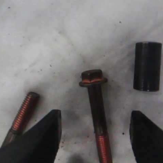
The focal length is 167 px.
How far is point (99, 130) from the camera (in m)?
0.121
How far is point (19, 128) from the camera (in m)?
0.118
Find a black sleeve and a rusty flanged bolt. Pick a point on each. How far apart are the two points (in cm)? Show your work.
Black sleeve: pixel (147, 66), depth ~ 11.4 cm
Rusty flanged bolt: pixel (96, 108), depth ~ 11.9 cm
Difference across the image ~ 4.5 cm
Depth difference = 11.9 - 11.4 = 0.5 cm
Straight-line distance = sqrt(difference across the image**2 + depth difference**2) = sqrt(4.5**2 + 0.5**2) = 4.5 cm
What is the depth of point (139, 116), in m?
0.112
